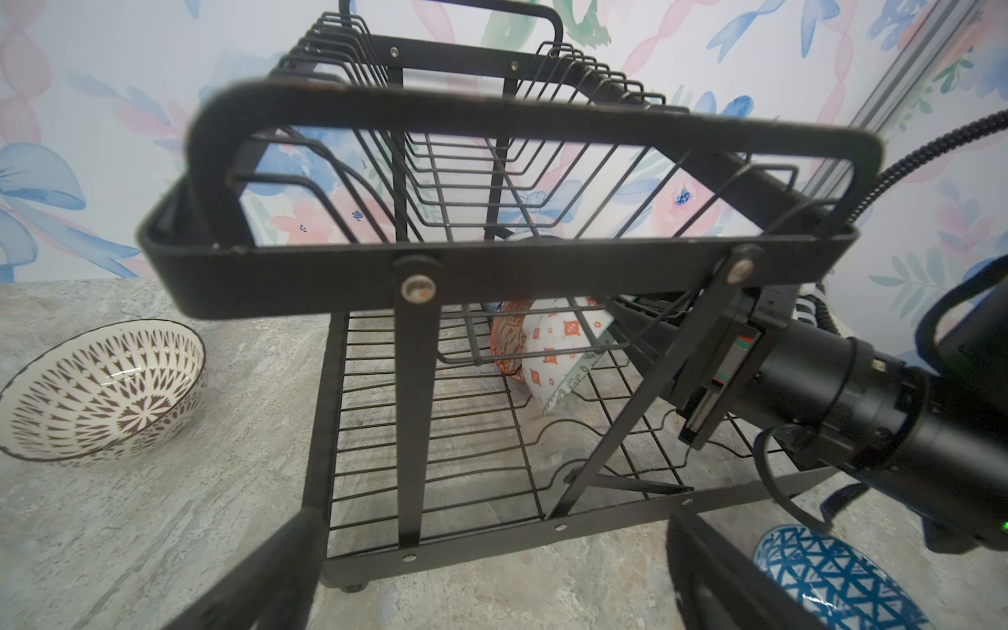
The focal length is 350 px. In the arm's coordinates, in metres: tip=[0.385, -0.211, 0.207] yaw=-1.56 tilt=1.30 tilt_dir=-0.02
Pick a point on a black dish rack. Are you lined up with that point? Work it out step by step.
Black dish rack: pixel (446, 475)
Spot straight below the gripper: below the picture
Error right in the picture ≈ -0.015 m
Error up in the picture ≈ 0.106 m
Picture right, in the arm's axes = (cos(yaw), sin(yaw)) = (cos(-1.56), sin(-1.56)) = (0.011, -1.000)
Picture up, in the arm's axes = (-sin(yaw), cos(yaw)) = (1.000, 0.011)
Move = error right * picture right + error up * picture up = -0.015 * (0.011, -1.000) + 0.106 * (1.000, 0.011) = (0.106, 0.016) m
Goal = tip + move = (0.385, -0.211) + (0.106, 0.016) = (0.491, -0.195) m
Distance to move = sqrt(0.106^2 + 0.016^2) = 0.107 m
Lined up (within 0.02 m)? 0.107 >= 0.02, so no
